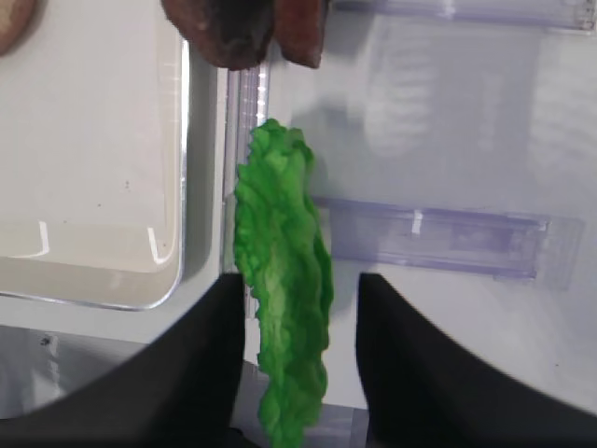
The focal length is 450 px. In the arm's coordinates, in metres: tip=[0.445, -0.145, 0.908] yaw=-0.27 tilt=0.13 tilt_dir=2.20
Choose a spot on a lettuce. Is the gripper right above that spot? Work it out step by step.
Lettuce: pixel (284, 309)
Spot straight below the gripper: (313, 236)
Gap right in the picture ≈ -0.009 m
Gap up in the picture ≈ -0.024 m
Picture right, in the arm's axes = (cos(yaw), sin(yaw)) = (cos(-0.27), sin(-0.27)) = (0.964, -0.267)
Picture up, in the arm's axes = (-sin(yaw), cos(yaw)) = (0.267, 0.964)
Move = gap right × picture right + gap up × picture up = -0.009 × (0.964, -0.267) + (-0.024) × (0.267, 0.964) = (-0.015, -0.021) m
New position = tip + move = (0.445, -0.145) + (-0.015, -0.021) = (0.430, -0.166) m
Length of the move = √((-0.015)² + (-0.021)²) = 0.026 m
Lined up (within 0.02 m)? 0.026 ≥ 0.02, so no
